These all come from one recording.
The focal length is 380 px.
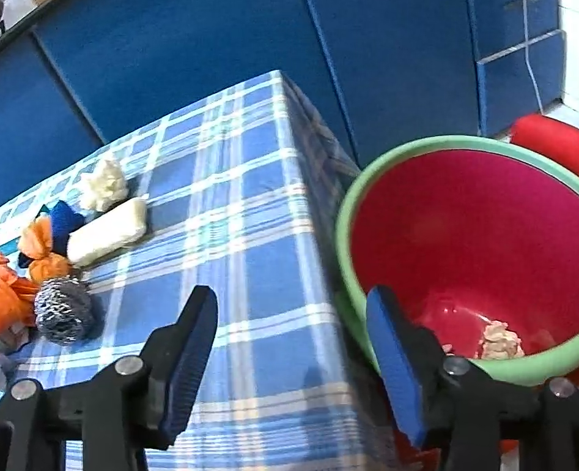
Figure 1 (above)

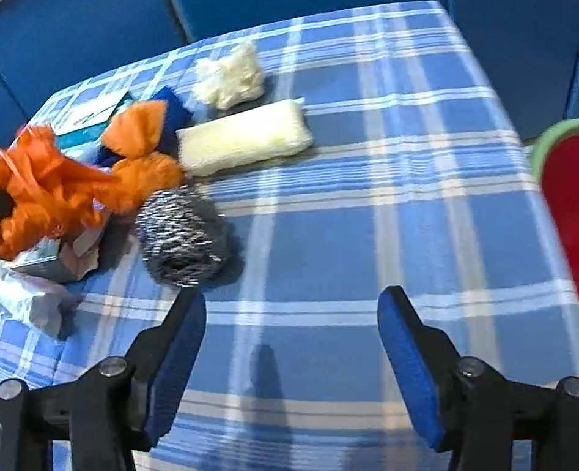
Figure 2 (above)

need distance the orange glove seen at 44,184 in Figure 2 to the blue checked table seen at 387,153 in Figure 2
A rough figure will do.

20cm.

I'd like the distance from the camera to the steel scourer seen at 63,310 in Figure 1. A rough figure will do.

23cm.

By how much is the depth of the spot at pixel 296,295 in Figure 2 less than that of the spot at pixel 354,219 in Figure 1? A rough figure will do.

13cm.

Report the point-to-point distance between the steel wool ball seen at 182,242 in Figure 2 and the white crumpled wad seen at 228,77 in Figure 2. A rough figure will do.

15cm.

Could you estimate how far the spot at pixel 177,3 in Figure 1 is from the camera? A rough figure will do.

52cm.

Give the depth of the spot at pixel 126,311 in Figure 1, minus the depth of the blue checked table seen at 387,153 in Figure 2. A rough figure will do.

4cm.

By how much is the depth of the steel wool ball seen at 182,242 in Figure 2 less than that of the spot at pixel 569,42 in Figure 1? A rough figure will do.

61cm.

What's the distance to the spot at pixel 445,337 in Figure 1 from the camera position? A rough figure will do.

45cm.

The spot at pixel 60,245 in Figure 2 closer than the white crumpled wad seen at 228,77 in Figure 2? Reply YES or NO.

YES.

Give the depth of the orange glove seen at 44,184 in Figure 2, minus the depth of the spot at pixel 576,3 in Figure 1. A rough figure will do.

-49cm.

